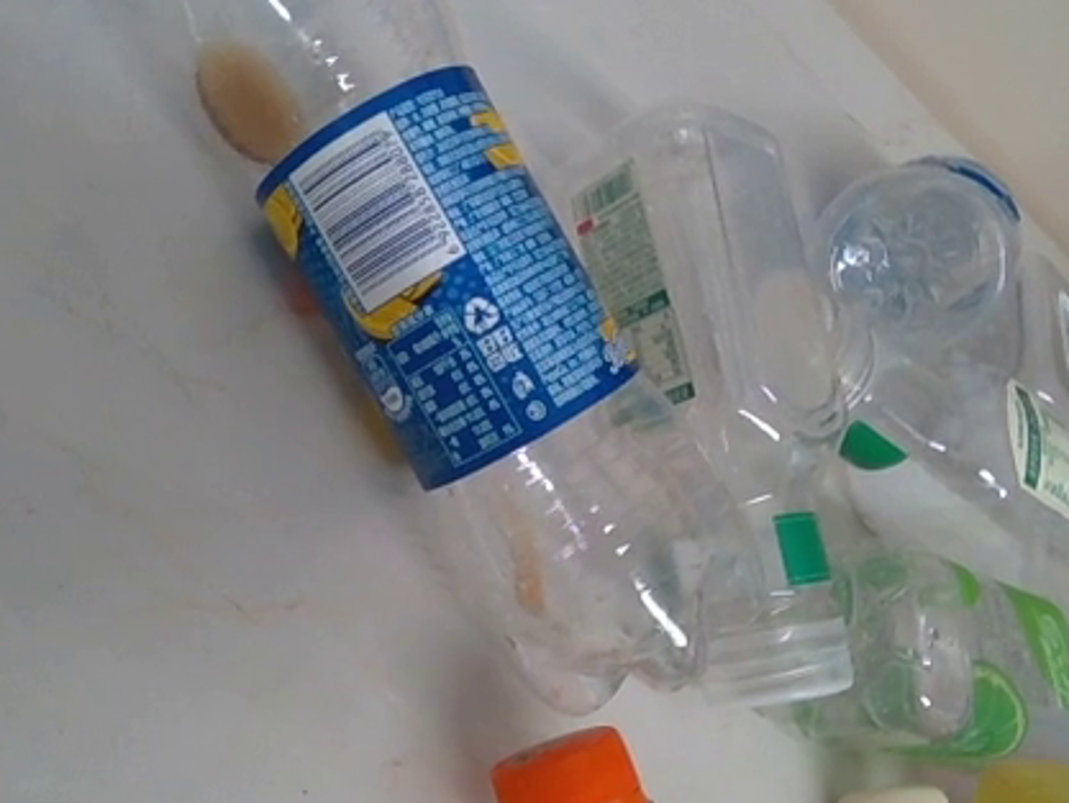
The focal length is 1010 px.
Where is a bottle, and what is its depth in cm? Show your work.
Pixel: (608, 545)
Endpoints: (336, 330), (547, 208)
Size in pixels = √((547 - 336)² + (330 - 208)²) = 244 px
Real size ≈ 5.2 cm
Distance = focal length · real size / size in pixels = 1010 · 5.2 / 244 = 21.5 cm
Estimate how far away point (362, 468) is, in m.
0.239
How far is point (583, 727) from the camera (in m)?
0.257
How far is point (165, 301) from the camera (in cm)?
22.0
